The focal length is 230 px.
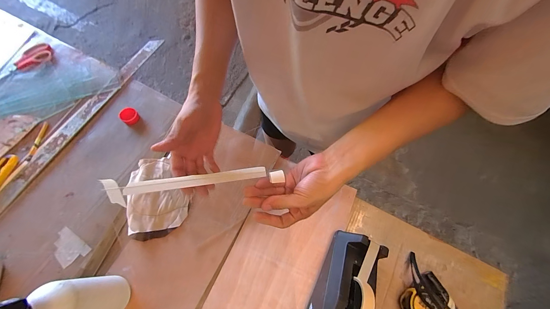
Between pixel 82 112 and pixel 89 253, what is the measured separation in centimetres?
35.5

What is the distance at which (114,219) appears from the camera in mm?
486

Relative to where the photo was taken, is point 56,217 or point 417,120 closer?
point 417,120

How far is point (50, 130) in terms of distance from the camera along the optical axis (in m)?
0.569

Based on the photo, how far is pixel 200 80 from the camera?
362 mm

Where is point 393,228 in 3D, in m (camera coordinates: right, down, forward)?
(0.259, 0.162, 0.507)

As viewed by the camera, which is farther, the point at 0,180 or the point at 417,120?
the point at 0,180

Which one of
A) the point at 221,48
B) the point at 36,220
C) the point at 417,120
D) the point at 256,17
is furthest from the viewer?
the point at 36,220

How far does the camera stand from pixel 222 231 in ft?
1.582

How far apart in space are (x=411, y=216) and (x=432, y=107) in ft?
3.857

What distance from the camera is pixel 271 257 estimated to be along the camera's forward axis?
1.534ft

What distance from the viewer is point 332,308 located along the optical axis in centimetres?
36.3

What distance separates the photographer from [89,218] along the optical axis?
1.599ft

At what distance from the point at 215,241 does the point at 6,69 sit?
76.1 centimetres

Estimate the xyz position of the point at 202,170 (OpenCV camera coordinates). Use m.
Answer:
(-0.126, 0.028, 0.402)

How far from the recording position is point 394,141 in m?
0.323

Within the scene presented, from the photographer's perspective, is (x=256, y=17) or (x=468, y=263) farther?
(x=468, y=263)

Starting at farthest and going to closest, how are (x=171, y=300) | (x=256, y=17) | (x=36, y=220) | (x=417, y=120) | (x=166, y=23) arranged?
1. (x=166, y=23)
2. (x=36, y=220)
3. (x=171, y=300)
4. (x=417, y=120)
5. (x=256, y=17)

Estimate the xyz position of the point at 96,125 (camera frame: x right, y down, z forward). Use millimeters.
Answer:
(-446, -72, 582)

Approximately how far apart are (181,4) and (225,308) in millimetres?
2321

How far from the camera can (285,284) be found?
1.480ft

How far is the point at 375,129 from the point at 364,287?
0.801 ft
